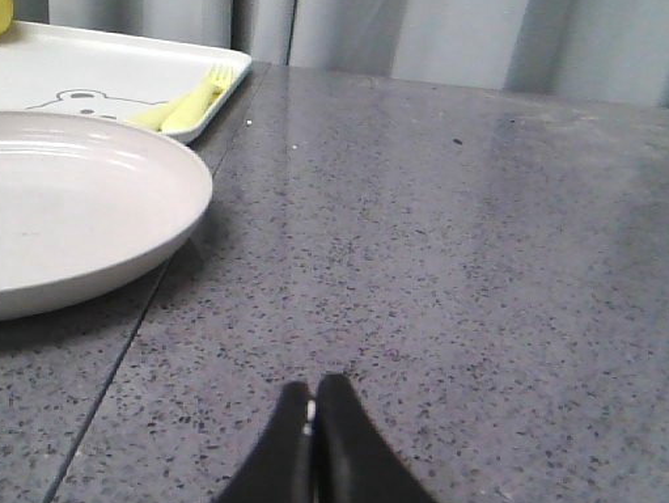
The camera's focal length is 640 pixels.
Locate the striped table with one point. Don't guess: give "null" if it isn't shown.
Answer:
null
Estimate how far from the lens the faint bear drawing is. (in millimetres) A rough figure will do. Don't guess: give "null" if it isn't shown.
Answer:
475
Need depth of the spot at [77, 397] from the camera. (in millimetres) A rough figure will do.
Answer:
206
The spot at [37, 184] or the spot at [237, 96]: which one is nearer the camera?
Answer:
spot at [37, 184]
Give the pixel coordinates of a pale yellow fork. Don't guess: give "null" if it isn't shown.
Answer:
[189, 104]
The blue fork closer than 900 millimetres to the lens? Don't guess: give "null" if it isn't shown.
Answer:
null
